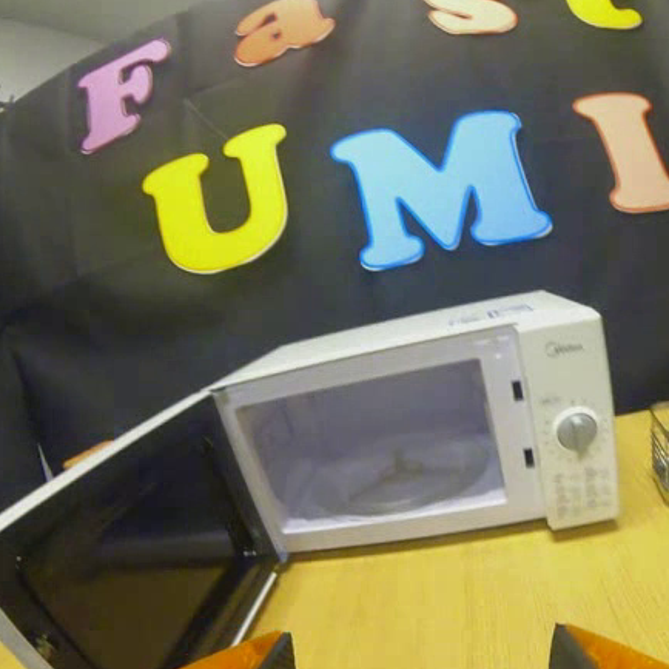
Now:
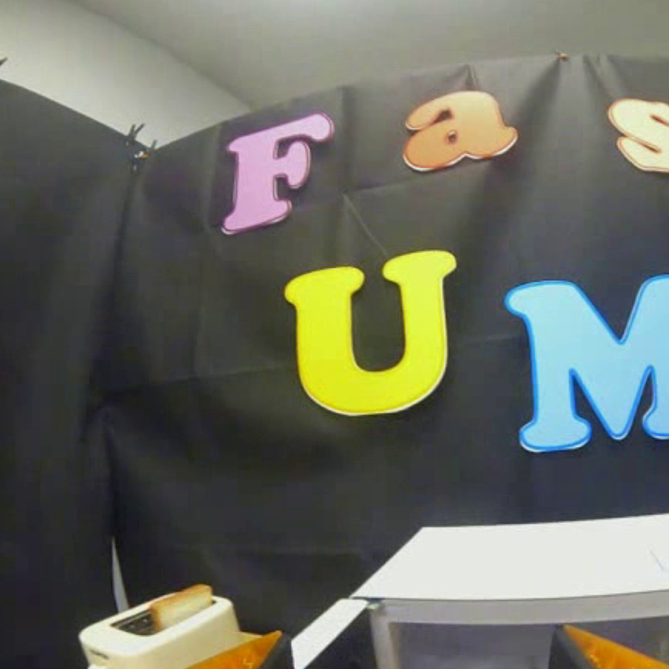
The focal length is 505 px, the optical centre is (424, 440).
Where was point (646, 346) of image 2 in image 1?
[465, 170]
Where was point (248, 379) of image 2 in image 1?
[125, 267]
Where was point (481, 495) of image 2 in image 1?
[339, 320]
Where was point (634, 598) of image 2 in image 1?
[422, 348]
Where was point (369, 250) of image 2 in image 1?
[211, 138]
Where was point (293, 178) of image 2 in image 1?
[138, 95]
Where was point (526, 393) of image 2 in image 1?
[361, 224]
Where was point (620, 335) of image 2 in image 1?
[439, 164]
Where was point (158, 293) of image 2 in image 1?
[34, 218]
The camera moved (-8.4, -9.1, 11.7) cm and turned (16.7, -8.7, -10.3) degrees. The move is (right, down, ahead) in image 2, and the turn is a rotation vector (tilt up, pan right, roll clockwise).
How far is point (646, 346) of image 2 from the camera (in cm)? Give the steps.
In image 1: (465, 170)
Lens distortion: too large to triangulate
Depth ≈ 73.1 cm
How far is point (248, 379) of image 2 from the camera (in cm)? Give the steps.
In image 1: (125, 267)
Lens distortion: too large to triangulate
Depth ≈ 87.2 cm
